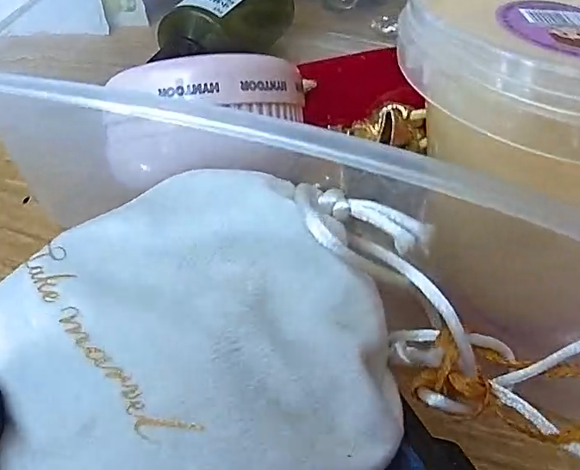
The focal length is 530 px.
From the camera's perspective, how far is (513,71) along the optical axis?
0.261 feet

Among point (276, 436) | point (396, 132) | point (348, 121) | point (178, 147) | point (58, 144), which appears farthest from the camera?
point (348, 121)

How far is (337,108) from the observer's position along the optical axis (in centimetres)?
18.3

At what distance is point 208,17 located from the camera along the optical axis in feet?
0.631

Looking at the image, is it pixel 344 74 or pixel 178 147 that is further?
pixel 344 74

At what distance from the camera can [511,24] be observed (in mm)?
91

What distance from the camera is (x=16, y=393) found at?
0.293 ft

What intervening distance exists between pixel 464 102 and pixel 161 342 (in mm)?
66

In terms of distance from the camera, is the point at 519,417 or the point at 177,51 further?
the point at 177,51

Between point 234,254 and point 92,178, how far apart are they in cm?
6.8

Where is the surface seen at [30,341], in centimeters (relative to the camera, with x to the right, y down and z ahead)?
(-5.0, 2.1, 9.4)

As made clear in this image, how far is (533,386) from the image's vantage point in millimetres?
130

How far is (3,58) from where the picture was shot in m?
0.143

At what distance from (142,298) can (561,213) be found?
0.249 ft

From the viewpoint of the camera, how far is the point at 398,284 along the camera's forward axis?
0.102 meters

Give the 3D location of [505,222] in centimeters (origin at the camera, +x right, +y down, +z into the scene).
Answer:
(3.7, -0.2, 8.6)

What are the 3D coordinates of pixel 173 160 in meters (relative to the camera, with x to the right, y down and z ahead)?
(-0.026, -0.017, 0.115)

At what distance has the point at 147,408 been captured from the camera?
82mm

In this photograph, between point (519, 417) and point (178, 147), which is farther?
point (519, 417)

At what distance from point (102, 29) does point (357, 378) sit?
161 mm

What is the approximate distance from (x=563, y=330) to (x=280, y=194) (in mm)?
68

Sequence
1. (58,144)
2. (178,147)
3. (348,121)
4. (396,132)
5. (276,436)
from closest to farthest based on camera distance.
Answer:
(276,436) → (178,147) → (58,144) → (396,132) → (348,121)

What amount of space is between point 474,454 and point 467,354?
48 millimetres
